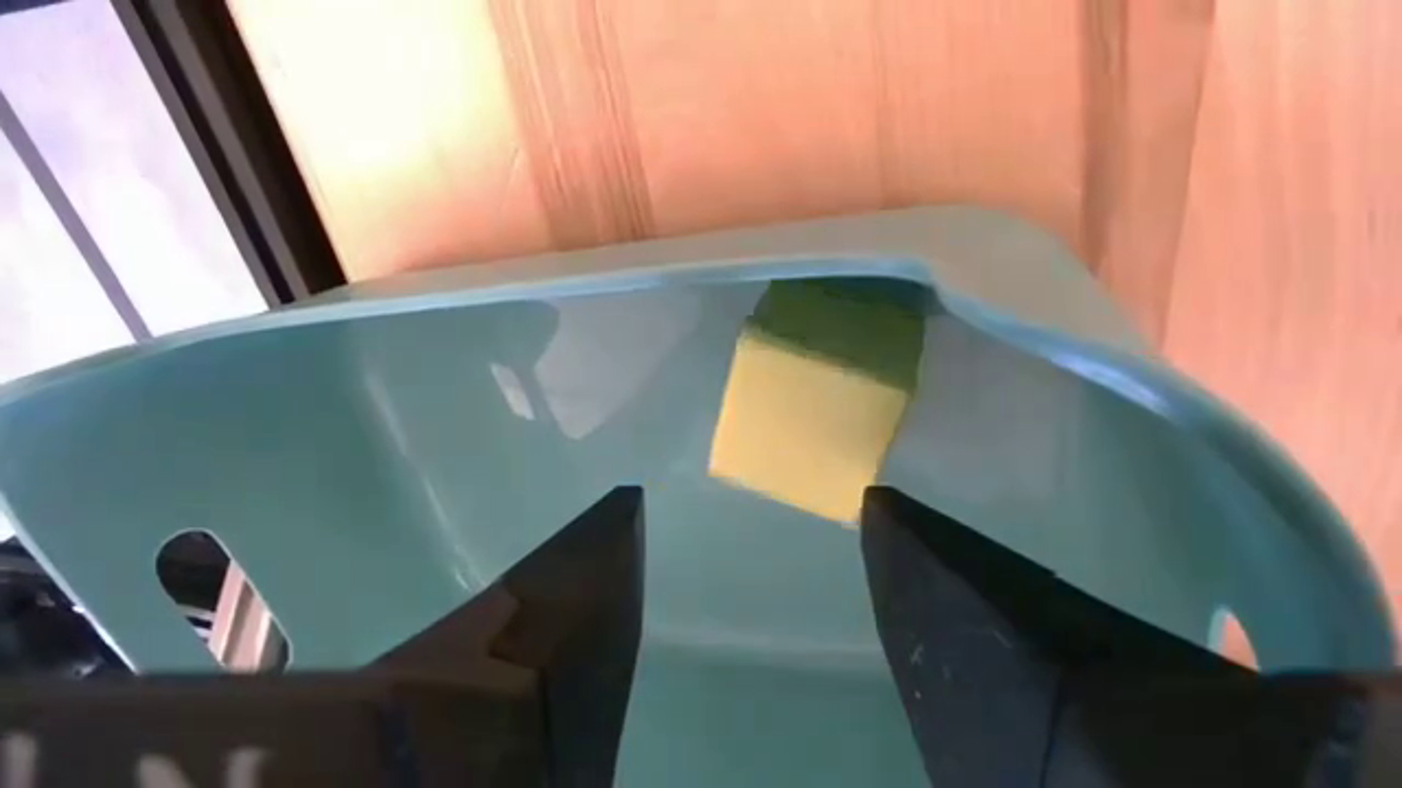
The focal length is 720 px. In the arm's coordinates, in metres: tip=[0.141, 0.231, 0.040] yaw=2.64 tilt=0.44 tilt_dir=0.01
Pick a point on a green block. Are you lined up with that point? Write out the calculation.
Green block: at (811, 427)
Spot straight below the gripper: (796, 456)
Offset right in the image ≈ 0.002 m
Offset up in the image ≈ 0.006 m
Image right, in the arm's axes = (cos(yaw), sin(yaw)) = (cos(2.64), sin(2.64)) = (-0.877, 0.481)
Image up, in the arm's axes = (-sin(yaw), cos(yaw)) = (-0.481, -0.877)
Move = offset right * image right + offset up * image up = 0.002 * (-0.877, 0.481) + 0.006 * (-0.481, -0.877) = (-0.005, -0.004) m
Target = tip + move = (0.141, 0.231) + (-0.005, -0.004) = (0.136, 0.227) m
Distance to move = sqrt((-0.005)^2 + (-0.004)^2) = 0.006 m
Lined up (within 0.02 m)? 0.006 < 0.02, so yes
